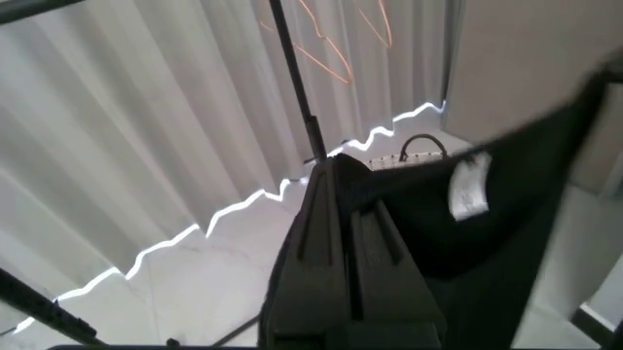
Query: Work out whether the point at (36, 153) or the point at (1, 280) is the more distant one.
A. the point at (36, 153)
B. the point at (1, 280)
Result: A.
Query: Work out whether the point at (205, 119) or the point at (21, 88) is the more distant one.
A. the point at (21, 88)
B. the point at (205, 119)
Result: B.
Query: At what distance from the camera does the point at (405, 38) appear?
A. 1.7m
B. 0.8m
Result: A.
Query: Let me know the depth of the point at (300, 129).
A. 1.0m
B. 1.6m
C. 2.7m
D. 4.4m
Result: B.
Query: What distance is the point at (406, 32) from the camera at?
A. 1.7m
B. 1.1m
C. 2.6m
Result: A.
